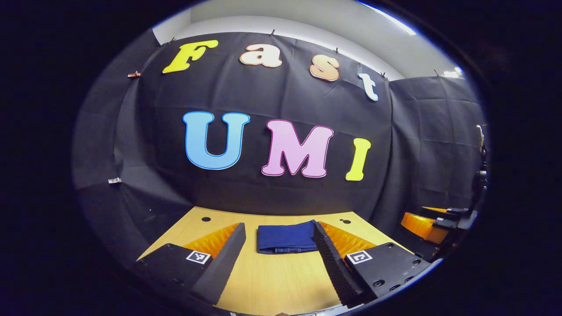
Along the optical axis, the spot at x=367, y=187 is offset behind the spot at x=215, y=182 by 133 mm.
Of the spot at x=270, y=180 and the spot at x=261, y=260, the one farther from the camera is the spot at x=270, y=180.
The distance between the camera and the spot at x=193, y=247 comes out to 79 mm.
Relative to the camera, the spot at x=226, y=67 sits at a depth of 572 mm.
